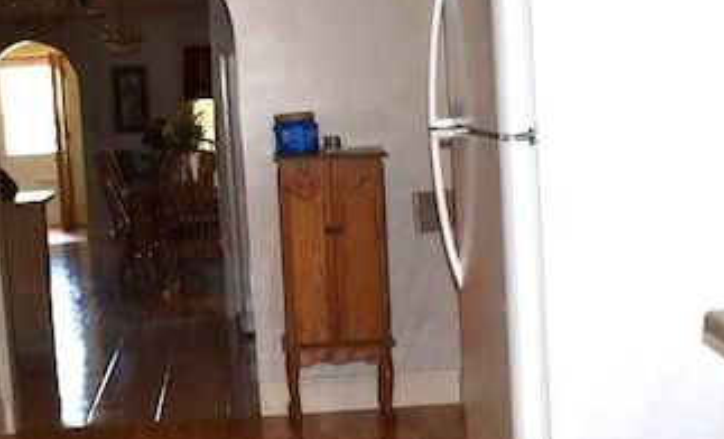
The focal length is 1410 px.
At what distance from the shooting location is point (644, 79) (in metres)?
3.29

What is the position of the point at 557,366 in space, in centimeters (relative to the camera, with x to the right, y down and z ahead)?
(46, 35, 333)

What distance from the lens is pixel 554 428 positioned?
11.0 ft

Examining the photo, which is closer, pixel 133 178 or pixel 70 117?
pixel 133 178

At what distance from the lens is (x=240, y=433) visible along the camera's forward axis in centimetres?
573

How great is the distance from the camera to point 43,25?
50.9ft

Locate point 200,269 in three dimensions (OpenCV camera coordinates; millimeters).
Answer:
(-1337, 418, 11702)

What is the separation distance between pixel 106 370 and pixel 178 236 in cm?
487

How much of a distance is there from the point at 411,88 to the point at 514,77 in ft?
8.81

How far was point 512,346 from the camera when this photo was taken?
3386 millimetres

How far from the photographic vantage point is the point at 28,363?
7.46 metres

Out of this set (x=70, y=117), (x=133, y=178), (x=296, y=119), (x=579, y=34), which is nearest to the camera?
(x=579, y=34)

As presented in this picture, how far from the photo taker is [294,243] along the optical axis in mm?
5612

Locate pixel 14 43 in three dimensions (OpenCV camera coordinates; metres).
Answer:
(-3.61, -1.83, 14.73)

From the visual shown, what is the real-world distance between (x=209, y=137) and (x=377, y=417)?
8.84 metres

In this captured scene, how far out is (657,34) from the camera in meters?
3.28

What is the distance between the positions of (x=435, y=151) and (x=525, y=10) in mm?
578

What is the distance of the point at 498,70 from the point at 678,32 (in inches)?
16.9

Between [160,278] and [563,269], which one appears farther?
[160,278]

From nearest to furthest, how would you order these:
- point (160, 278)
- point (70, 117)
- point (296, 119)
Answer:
1. point (296, 119)
2. point (160, 278)
3. point (70, 117)

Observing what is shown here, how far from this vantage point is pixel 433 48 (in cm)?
373

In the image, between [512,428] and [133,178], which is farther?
[133,178]

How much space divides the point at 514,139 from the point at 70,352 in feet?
16.7
